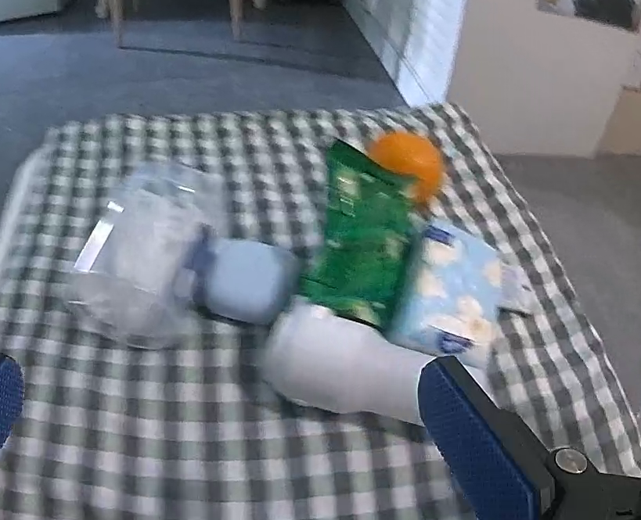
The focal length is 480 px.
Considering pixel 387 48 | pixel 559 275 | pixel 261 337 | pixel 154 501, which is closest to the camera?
pixel 154 501

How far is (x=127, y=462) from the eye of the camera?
0.631 feet

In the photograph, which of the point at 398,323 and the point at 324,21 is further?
the point at 324,21

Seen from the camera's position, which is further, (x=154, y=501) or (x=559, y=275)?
(x=559, y=275)

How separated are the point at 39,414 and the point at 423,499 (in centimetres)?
18.4

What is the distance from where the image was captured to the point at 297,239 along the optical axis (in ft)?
0.98

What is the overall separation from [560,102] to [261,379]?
1296 mm

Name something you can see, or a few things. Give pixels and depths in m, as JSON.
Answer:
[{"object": "pale blue case", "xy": [250, 284], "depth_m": 0.251}]

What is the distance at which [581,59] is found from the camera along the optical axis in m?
1.09

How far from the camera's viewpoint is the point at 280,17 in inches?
72.65

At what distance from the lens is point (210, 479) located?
195mm

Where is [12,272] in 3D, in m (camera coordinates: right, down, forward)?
(-0.184, 0.011, 0.250)

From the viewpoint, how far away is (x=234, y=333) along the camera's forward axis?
0.25 meters

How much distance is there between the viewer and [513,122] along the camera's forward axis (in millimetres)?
1226

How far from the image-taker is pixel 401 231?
0.26 metres

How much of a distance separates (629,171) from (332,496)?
1621 millimetres

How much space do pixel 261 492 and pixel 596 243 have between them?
1193 mm

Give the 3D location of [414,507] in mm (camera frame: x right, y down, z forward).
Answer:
(47, 112, 197)
